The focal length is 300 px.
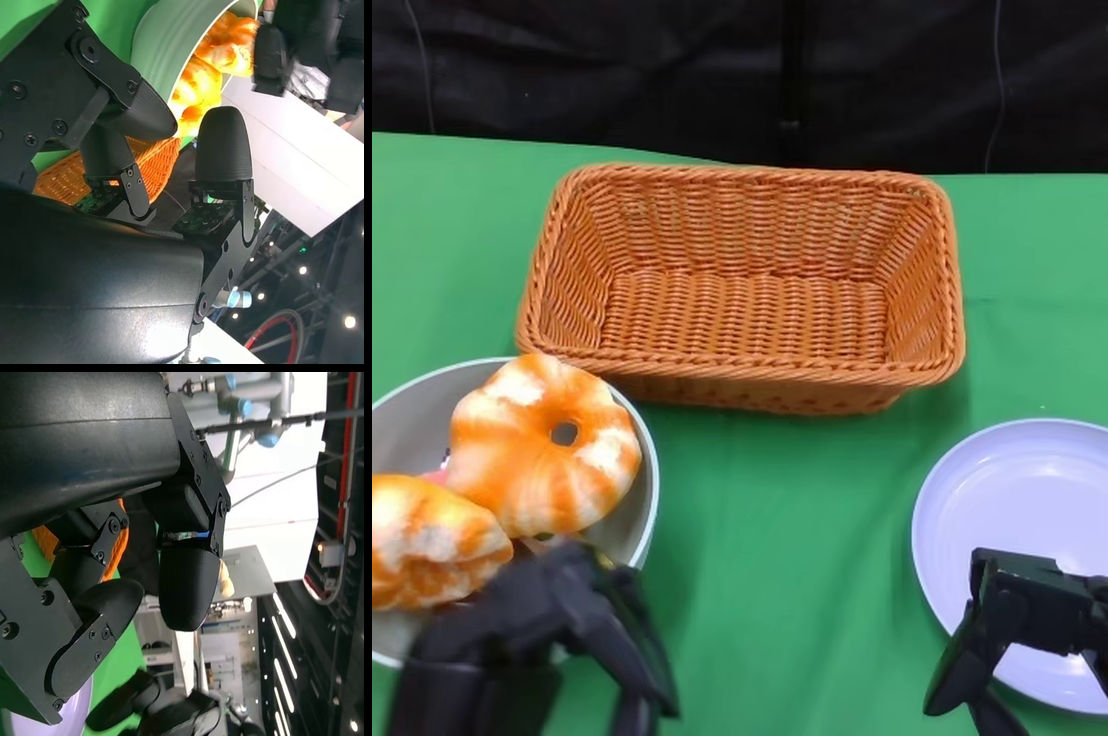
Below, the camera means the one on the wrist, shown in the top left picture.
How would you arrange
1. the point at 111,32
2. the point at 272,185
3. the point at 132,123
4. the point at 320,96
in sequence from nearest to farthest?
the point at 132,123
the point at 111,32
the point at 320,96
the point at 272,185

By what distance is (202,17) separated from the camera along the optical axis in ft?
0.908

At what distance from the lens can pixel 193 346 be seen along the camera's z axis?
1.554 meters

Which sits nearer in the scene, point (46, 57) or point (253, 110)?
point (46, 57)

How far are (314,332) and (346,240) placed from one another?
1.610m

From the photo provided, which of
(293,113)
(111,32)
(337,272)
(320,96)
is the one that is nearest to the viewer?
(111,32)

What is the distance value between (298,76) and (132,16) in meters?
0.852

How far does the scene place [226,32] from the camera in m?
0.361

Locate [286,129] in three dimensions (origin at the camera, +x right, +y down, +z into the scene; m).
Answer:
(0.898, -0.448, 2.469)

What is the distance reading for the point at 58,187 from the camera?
1.214 feet

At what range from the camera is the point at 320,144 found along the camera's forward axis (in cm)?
237.9

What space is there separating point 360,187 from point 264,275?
379.0 centimetres

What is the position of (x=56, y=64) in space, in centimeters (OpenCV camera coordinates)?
(-2.8, -2.7, 6.9)

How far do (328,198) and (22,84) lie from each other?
2.864 metres

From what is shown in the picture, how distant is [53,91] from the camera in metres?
0.069

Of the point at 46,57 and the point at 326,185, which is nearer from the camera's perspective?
the point at 46,57

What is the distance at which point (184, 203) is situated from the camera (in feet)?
3.858

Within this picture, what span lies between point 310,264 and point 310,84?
484.2cm

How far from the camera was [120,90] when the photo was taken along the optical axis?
8.1 cm

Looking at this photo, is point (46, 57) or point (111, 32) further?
point (111, 32)

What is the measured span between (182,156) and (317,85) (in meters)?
0.607

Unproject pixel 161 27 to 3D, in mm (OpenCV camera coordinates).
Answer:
(-20, -158, 303)

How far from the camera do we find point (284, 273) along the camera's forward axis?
18.090 ft
